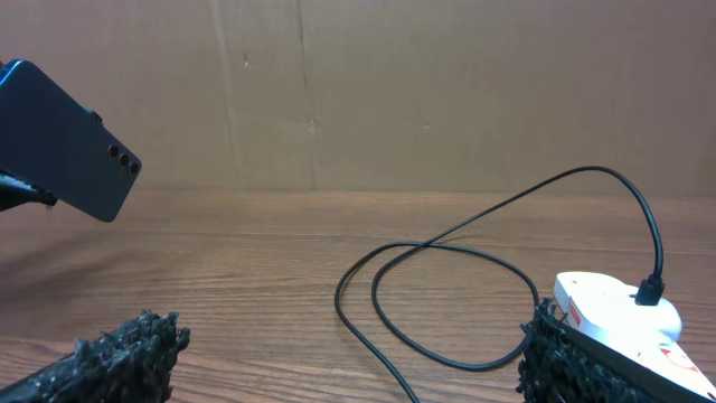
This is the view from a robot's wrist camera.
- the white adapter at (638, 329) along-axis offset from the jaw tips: 12.7 centimetres
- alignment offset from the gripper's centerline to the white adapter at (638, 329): 20.4 centimetres right and 12.1 centimetres down
